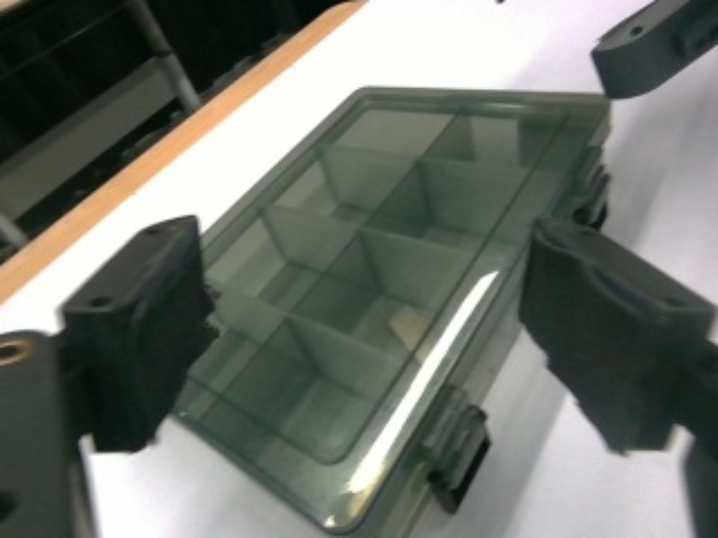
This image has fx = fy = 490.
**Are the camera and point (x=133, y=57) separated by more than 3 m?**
no

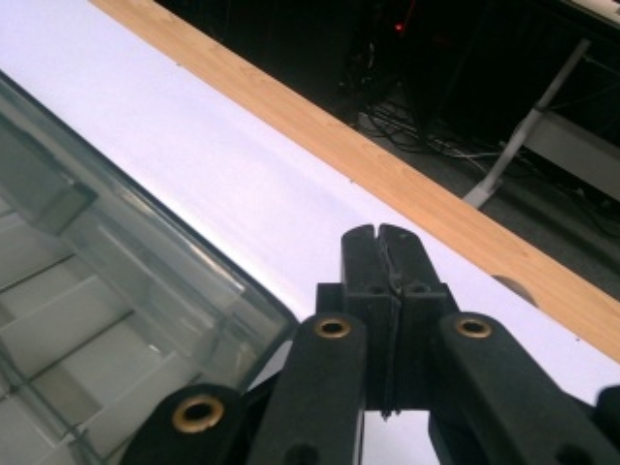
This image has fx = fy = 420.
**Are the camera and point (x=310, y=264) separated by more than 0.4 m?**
no

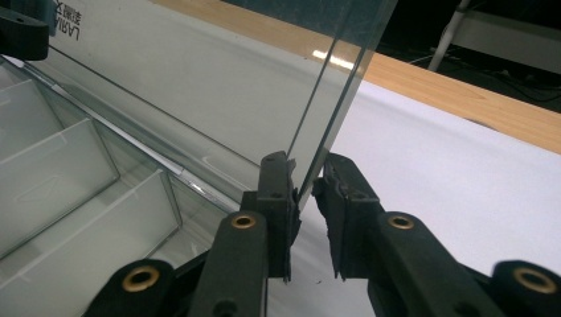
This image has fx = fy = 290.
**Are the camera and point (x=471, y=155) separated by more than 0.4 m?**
no

